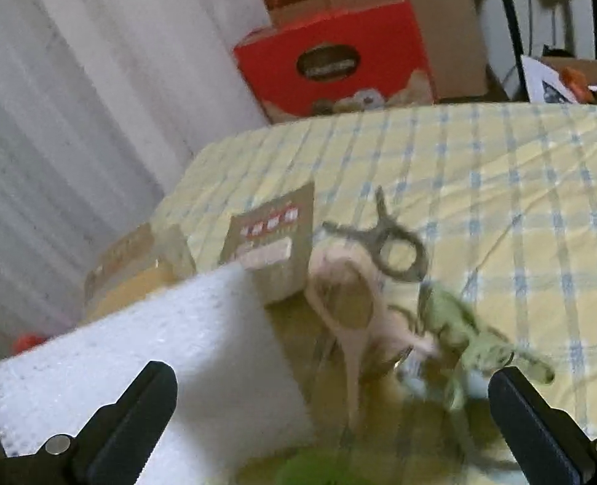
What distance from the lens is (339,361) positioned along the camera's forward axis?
205 mm

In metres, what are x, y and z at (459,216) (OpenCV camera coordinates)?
(0.108, -0.018, 0.238)

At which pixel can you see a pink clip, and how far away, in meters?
(349, 315), 0.218 meters

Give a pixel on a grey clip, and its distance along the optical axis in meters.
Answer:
(392, 241), 0.246 meters

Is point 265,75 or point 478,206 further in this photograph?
point 265,75

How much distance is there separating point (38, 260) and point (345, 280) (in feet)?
1.560

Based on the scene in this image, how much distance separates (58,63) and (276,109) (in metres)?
0.421

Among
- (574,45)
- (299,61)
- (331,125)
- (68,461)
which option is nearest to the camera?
(68,461)

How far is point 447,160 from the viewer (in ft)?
0.913

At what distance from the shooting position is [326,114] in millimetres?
666

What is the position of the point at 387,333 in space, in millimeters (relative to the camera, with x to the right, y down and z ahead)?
(46, 47, 188)

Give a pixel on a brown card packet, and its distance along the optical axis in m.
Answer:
(275, 248), 0.285 m

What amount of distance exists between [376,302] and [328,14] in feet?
1.742

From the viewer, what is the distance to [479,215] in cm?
23.1

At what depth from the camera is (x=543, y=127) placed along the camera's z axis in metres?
0.258

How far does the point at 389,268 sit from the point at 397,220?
0.042 m

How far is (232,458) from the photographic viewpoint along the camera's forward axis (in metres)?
0.174

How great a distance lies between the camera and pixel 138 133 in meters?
0.435

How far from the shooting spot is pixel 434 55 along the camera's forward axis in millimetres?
589

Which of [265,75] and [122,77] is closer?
[122,77]

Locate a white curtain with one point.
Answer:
(5, 94)
